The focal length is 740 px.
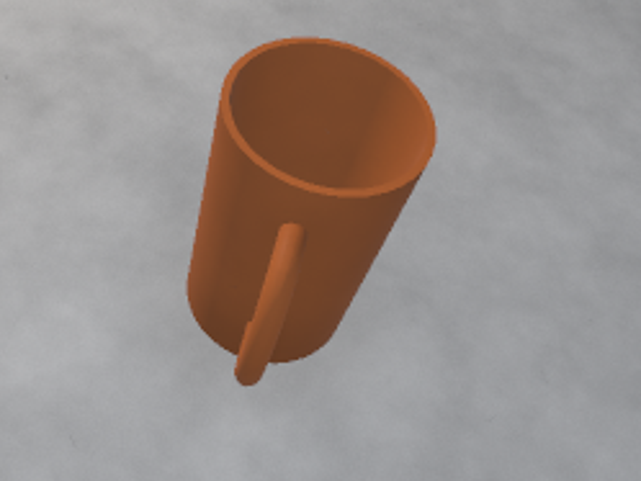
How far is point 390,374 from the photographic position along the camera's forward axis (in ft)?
1.086

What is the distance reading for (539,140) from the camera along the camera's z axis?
0.449m

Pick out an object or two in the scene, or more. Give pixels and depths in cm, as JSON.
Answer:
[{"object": "mug", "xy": [248, 204], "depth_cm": 24.4}]

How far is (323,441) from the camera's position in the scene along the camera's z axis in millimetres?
303

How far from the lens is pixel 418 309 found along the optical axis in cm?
35.6

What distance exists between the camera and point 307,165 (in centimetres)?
32.1

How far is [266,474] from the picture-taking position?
28.8 cm
